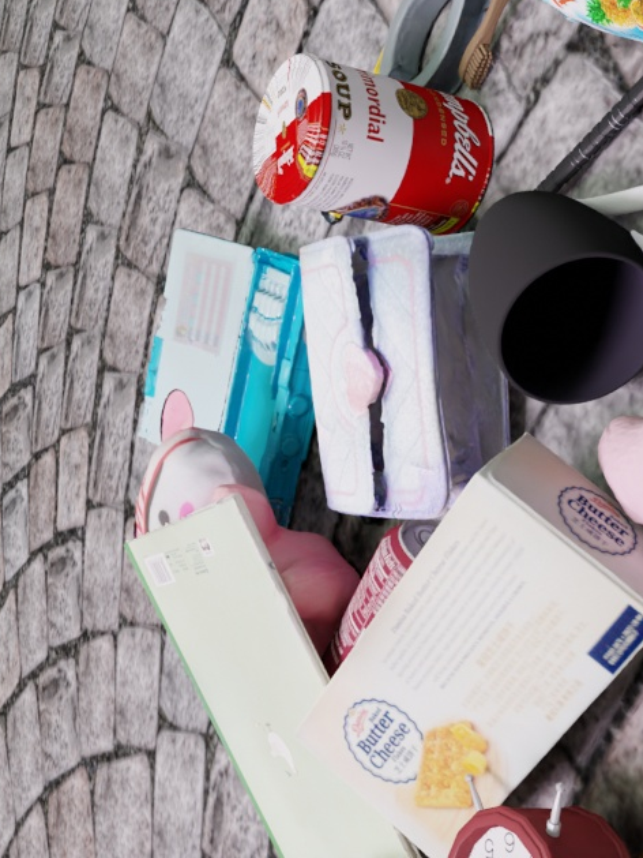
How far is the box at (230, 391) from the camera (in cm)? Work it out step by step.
Edges: (176, 230), (287, 524)
Real size ≈ 23.6 cm
Size in pixels = √((287 - 176)² + (524 - 230)²) = 314 px
Focal length ≈ 1250 px
Distance from the camera = focal length × real size / size in pixels = 1250 × 23.6 / 314 = 93.9 cm
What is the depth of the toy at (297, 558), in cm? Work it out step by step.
Edges: (153, 456), (333, 637)
Real size ≈ 16.7 cm
Size in pixels = √((333 - 153)² + (637 - 456)²) = 255 px
Distance from the camera = focal length × real size / size in pixels = 1250 × 16.7 / 255 = 81.9 cm
